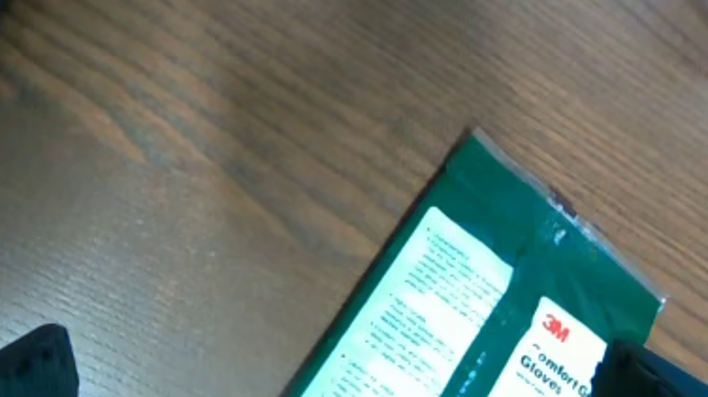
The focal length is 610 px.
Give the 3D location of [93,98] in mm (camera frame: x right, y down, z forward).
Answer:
(-113, -43, 258)

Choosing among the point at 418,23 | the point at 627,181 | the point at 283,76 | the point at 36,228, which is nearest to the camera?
the point at 36,228

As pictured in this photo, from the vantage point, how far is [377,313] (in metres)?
0.28

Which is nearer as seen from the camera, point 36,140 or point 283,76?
point 36,140

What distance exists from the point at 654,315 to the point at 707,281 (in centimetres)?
4.7

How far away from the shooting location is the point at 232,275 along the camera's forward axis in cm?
27.1

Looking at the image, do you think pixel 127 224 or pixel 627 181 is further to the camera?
pixel 627 181

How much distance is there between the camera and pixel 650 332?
321 millimetres

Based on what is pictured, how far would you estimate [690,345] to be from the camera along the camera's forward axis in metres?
0.34

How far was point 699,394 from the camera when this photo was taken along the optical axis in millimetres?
78

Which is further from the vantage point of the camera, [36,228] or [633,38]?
[633,38]

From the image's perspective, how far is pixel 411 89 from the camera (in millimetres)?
300

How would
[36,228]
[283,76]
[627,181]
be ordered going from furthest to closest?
[627,181]
[283,76]
[36,228]

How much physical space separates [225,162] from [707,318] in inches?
10.73

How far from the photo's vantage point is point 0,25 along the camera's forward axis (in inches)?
9.82

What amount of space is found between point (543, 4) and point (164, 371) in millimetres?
262

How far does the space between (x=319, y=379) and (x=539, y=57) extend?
0.648 ft

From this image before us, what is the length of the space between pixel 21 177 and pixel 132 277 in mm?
62

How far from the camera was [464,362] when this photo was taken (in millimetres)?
282

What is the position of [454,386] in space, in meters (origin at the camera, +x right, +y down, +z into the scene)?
(0.045, 0.083, 0.280)

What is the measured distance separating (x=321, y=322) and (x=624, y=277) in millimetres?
159

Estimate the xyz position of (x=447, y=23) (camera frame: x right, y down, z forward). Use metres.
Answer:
(0.047, -0.090, 0.308)

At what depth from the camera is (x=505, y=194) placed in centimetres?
30.3
